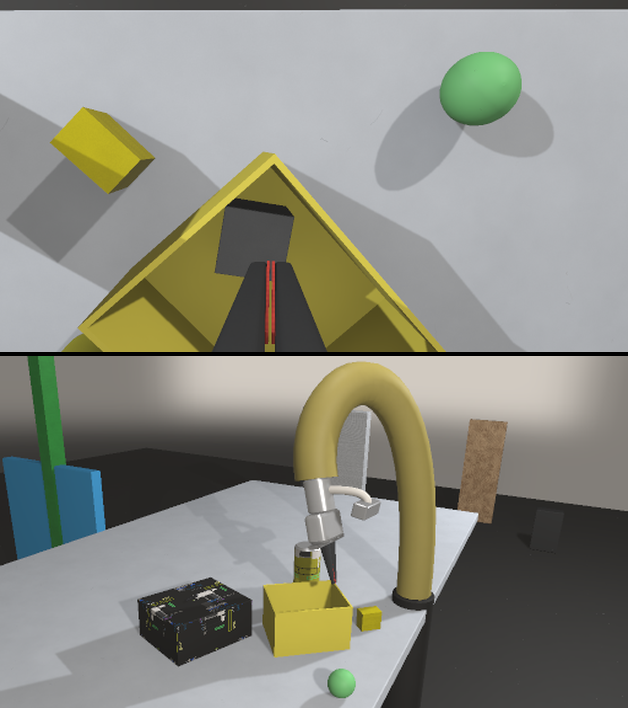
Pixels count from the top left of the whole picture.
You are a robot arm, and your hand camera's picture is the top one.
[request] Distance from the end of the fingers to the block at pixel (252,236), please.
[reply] 74 millimetres
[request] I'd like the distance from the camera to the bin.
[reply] 248 millimetres
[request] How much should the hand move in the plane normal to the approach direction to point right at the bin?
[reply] 48 millimetres to the left; 89 millimetres down
